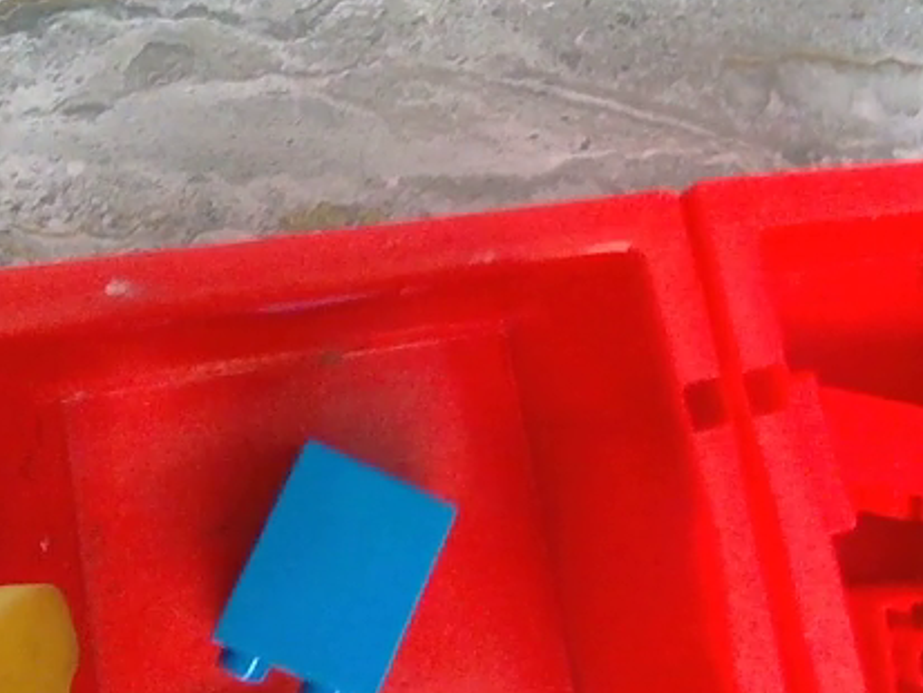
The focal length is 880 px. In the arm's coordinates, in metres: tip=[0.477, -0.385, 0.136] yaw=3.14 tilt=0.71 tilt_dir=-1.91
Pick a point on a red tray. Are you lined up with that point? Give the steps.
Red tray: pixel (707, 247)
Where the gripper would land if it went straight down: (398, 576)
Gap right in the image ≈ 0.040 m
Gap up in the image ≈ 0.053 m
Image right, in the arm's axes = (cos(yaw), sin(yaw)) = (cos(3.14), sin(3.14)) = (-1.000, 0.002)
Image up, in the arm's axes = (-sin(yaw), cos(yaw)) = (-0.002, -1.000)
Move = gap right · image right + gap up · image up = 0.040 · (-1.000, 0.002) + 0.053 · (-0.002, -1.000) = (-0.040, -0.053) m
Goal = tip + move = (0.477, -0.385) + (-0.040, -0.053) = (0.437, -0.438) m
Length of the move = √((-0.040)² + (-0.053)²) = 0.066 m
Lined up (within 0.02 m)? 0.066 ≥ 0.02, so no
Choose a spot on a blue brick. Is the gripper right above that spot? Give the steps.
Blue brick: pixel (334, 575)
Where the gripper would land if it went straight down: (398, 576)
Gap right in the image ≈ -0.012 m
Gap up in the image ≈ 0.000 m
Image right, in the arm's axes = (cos(yaw), sin(yaw)) = (cos(3.14), sin(3.14)) = (-1.000, 0.002)
Image up, in the arm's axes = (-sin(yaw), cos(yaw)) = (-0.002, -1.000)
Move = gap right · image right + gap up · image up = -0.012 · (-1.000, 0.002) + 0.000 · (-0.002, -1.000) = (0.012, 0.000) m
Goal = tip + move = (0.477, -0.385) + (0.012, 0.000) = (0.489, -0.385) m
Length of the move = √(0.012² + 0.000²) = 0.012 m
Lined up (within 0.02 m)? 0.012 < 0.02, so yes
